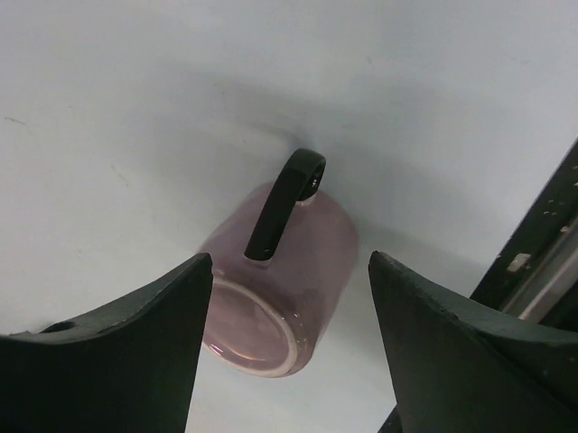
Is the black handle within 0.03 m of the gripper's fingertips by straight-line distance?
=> nope
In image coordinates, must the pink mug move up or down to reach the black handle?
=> up
